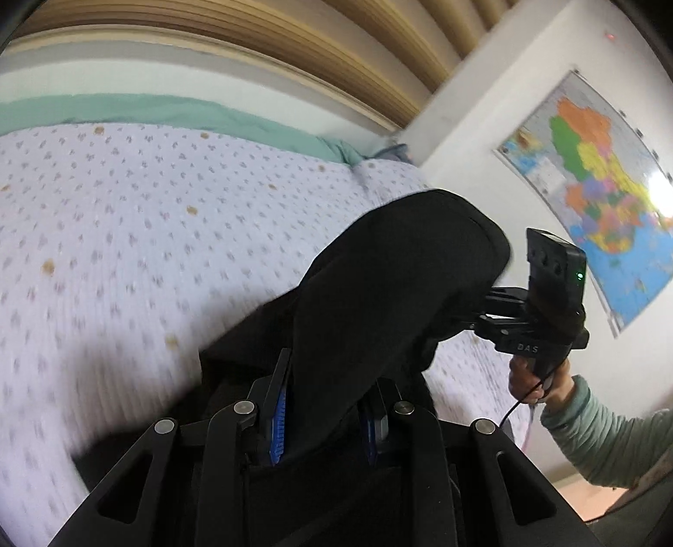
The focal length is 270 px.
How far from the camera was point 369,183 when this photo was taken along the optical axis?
807 millimetres

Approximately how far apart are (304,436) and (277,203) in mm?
503

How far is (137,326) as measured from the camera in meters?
0.24

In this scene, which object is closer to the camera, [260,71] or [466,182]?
[260,71]

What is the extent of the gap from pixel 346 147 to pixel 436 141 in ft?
1.20

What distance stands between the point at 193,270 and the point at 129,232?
0.371 ft

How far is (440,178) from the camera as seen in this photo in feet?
3.43

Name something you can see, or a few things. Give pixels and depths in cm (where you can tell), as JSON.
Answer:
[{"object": "green sheet", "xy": [181, 113], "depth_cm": 44.3}, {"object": "map", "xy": [607, 184]}, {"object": "large black garment", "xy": [389, 284]}, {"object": "wooden headboard", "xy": [246, 37]}]

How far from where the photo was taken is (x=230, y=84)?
0.50 meters

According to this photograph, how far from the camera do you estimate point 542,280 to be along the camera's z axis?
19.0 centimetres

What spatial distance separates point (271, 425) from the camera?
0.07 meters

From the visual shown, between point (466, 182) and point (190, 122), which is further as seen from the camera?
point (466, 182)

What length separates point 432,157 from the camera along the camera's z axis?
3.017 feet

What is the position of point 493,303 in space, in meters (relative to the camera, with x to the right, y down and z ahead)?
(0.157, 0.029, 0.234)

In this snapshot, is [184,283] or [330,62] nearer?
[184,283]

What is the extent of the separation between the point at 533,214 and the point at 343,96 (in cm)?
82.6

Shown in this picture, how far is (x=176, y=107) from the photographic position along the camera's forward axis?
432 millimetres

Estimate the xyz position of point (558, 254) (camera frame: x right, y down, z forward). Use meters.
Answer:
(0.194, -0.019, 0.174)
